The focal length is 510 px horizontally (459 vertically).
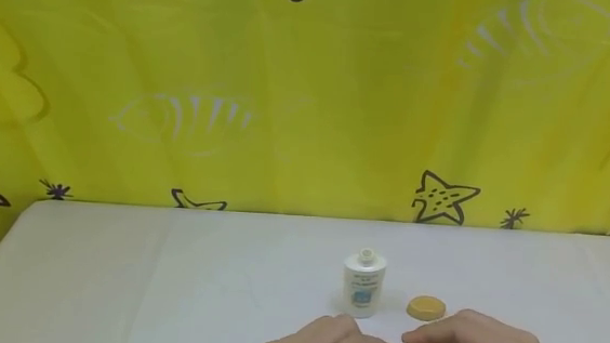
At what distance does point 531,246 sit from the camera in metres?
0.641

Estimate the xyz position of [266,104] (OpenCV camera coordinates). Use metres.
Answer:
(-0.041, -0.081, 0.563)

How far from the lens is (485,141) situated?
0.563m

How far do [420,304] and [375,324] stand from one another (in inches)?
2.26

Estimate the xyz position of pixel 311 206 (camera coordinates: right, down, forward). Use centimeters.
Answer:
(0.9, 5.2, 68.1)

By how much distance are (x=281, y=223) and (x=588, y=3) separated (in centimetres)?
44.1

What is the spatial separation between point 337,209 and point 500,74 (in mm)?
290

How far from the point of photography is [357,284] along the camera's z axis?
51.5 centimetres

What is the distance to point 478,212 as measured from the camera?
2.123 ft

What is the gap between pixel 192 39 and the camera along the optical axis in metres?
0.498

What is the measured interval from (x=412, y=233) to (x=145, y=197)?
0.357 metres

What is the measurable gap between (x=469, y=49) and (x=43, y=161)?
0.524 m

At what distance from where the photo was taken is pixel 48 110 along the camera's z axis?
23.32 inches

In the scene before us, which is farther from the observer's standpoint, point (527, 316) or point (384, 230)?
point (384, 230)

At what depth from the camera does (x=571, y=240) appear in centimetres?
64.5

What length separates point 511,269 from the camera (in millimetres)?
614

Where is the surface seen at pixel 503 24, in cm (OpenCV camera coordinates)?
(18.3, -15.1, 45.4)

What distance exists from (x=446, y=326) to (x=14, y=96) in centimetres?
51.1

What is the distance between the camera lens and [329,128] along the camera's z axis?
57.9 cm
